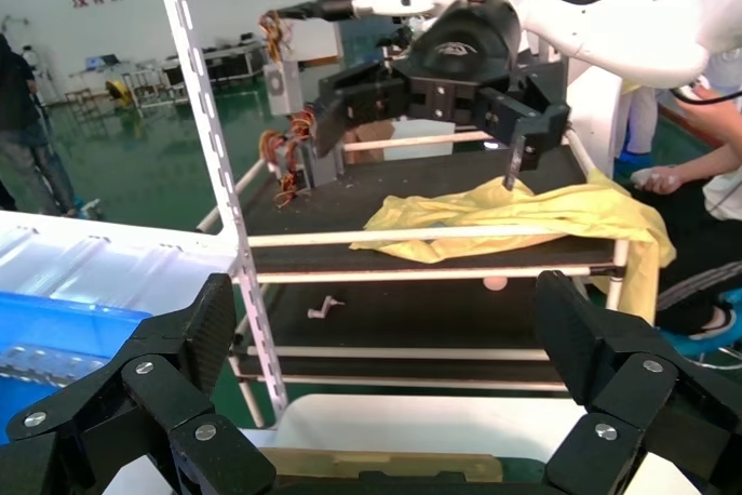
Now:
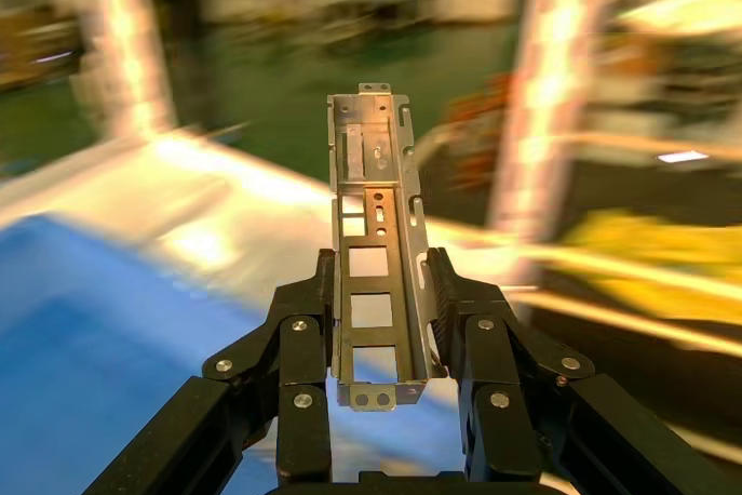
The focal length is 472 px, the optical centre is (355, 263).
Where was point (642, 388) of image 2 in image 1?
[459, 326]
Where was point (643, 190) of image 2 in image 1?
[424, 173]
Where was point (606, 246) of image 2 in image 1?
[388, 221]
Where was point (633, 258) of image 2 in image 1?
[406, 225]
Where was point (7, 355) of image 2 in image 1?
out of view
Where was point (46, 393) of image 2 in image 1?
out of view
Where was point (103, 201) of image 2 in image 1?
out of view
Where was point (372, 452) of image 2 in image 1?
hidden
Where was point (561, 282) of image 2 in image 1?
[359, 257]
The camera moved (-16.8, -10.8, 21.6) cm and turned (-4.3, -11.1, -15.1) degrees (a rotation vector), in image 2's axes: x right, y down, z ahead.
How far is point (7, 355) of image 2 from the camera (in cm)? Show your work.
In image 1: out of view, so can't triangulate
Estimated depth ≈ 32.9 cm
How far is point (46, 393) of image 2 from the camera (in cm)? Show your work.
In image 1: out of view, so can't triangulate
Estimated depth ≈ 31.2 cm
